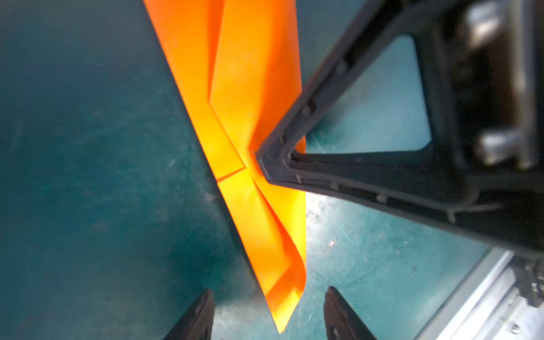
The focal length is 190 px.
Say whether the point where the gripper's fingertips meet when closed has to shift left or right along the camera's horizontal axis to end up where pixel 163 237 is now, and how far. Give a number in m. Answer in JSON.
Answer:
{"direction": "left", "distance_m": 0.049}

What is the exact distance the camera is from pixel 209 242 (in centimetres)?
9.7

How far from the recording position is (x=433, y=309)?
0.523 ft

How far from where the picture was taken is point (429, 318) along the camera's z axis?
16.0cm

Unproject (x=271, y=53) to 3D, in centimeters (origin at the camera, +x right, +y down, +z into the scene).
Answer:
(0.1, -5.7, 9.1)

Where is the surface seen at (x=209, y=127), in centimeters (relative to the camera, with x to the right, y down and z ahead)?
(-2.7, -2.3, 8.7)

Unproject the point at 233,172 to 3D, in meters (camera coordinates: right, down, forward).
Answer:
(-0.018, -0.004, 0.093)

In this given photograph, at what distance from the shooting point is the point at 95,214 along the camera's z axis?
81 mm

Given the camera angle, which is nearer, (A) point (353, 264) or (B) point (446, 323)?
(A) point (353, 264)

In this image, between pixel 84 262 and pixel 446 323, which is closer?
pixel 84 262

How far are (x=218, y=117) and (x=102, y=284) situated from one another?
8.7 centimetres

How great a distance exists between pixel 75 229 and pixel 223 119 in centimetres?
7.5

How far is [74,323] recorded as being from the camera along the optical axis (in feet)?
0.27

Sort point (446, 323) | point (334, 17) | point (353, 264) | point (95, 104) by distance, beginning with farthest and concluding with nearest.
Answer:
point (446, 323) → point (353, 264) → point (334, 17) → point (95, 104)

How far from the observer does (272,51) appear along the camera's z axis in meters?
0.09

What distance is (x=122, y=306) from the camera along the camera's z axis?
8.8 cm

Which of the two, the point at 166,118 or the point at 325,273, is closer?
the point at 166,118

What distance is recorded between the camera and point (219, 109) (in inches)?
3.41

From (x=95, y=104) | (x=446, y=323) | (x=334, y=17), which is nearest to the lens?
(x=95, y=104)

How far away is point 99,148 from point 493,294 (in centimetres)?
32.9

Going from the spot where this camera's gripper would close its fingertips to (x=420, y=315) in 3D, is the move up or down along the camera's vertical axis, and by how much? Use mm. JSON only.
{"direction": "down", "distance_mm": 51}

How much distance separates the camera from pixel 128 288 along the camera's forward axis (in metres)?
0.09

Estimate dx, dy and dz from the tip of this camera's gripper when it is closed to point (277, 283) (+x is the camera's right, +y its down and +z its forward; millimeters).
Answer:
(5, 4, 15)

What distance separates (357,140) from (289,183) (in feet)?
0.21

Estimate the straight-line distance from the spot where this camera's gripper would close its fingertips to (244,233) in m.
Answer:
0.03

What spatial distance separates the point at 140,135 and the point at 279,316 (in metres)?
0.12

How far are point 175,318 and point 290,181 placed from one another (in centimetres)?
8.7
